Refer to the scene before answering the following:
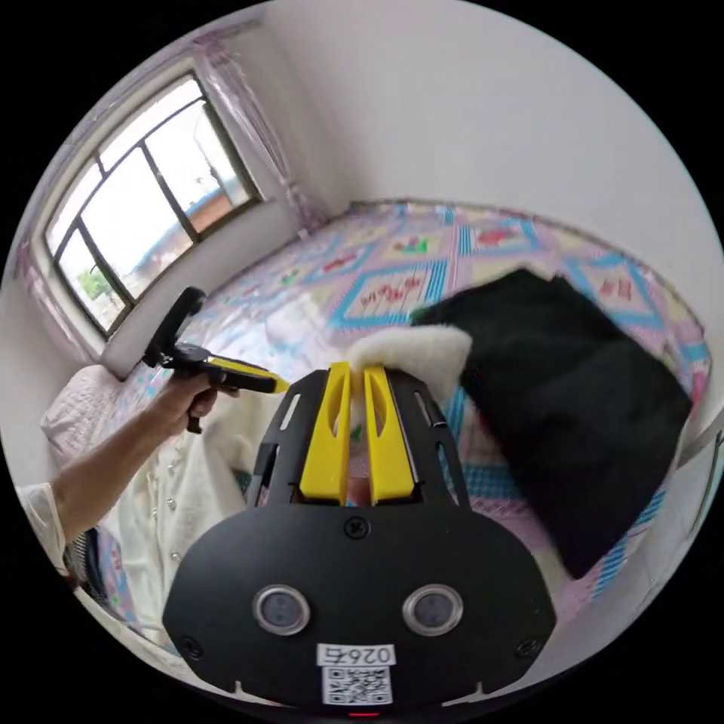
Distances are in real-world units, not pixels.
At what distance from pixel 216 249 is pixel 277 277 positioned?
0.955 meters

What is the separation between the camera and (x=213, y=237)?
4.022ft

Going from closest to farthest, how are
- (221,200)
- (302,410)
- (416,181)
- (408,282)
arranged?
(302,410), (408,282), (416,181), (221,200)

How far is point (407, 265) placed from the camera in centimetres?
56.6

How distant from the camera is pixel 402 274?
1.787 feet

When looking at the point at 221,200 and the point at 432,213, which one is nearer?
the point at 432,213

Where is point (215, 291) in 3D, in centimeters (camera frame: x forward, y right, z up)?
(143.6, -122.2, 62.1)

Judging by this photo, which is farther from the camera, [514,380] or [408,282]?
[408,282]

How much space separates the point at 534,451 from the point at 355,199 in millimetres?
1937

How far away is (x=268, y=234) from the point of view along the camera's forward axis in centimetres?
141.6

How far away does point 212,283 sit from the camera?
4.647 ft

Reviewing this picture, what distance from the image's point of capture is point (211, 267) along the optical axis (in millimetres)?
1346

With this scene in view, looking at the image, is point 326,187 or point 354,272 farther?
point 326,187

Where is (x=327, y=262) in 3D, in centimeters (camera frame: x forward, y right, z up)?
(82.1, -15.3, 43.8)

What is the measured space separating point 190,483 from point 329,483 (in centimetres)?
43.5

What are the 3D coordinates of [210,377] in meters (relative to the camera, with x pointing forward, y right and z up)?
(0.211, -0.179, -0.012)

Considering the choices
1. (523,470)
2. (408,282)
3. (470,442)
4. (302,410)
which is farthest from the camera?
(408,282)

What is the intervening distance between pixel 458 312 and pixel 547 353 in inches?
5.59

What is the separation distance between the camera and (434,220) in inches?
30.41

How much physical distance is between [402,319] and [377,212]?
4.051 ft

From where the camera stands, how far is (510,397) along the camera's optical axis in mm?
197

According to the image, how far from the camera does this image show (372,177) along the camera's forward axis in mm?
1061
